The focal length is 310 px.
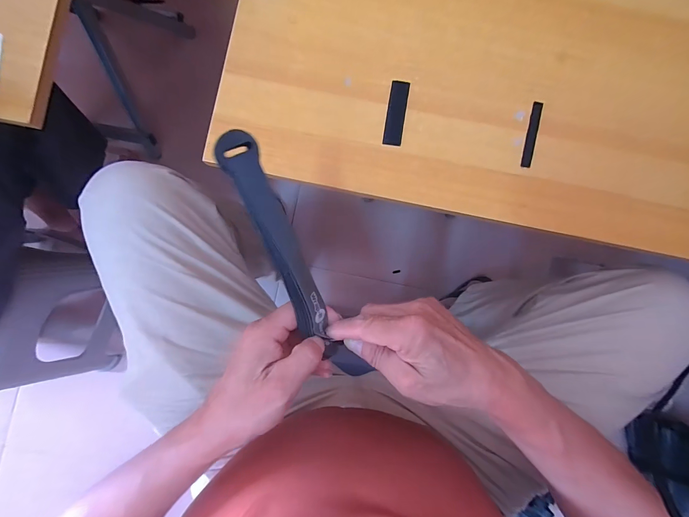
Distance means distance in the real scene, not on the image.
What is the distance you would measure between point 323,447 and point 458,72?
39.0cm

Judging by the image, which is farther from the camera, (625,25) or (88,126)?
(88,126)

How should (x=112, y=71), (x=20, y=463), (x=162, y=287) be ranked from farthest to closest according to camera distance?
1. (x=20, y=463)
2. (x=112, y=71)
3. (x=162, y=287)

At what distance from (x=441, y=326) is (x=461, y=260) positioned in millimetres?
600

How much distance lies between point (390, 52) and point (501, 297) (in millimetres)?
432

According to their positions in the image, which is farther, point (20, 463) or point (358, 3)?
point (20, 463)

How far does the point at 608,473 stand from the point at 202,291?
39.6 cm

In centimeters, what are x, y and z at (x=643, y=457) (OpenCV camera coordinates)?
(74.5, 49.5, 76.4)

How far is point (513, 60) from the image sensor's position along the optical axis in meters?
0.326

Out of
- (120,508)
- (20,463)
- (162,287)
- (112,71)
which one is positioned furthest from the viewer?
(20,463)

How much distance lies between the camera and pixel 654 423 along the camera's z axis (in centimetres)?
74.1

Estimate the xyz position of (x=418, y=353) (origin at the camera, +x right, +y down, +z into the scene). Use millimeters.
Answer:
(56, 71, 230)

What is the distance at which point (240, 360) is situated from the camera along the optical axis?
9.42 inches

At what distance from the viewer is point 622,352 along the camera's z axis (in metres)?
0.349

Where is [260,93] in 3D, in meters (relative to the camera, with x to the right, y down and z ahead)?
(-0.087, -0.171, 0.319)

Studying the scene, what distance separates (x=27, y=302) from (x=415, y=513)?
2.274ft

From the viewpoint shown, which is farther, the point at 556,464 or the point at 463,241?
the point at 463,241

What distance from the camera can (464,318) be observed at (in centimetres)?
60.7

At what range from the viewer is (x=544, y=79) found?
32.5 cm

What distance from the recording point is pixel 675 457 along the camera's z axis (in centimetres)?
71.1

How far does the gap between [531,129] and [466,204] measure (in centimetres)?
10.5

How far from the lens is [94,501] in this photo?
9.40 inches

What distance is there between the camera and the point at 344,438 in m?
0.274
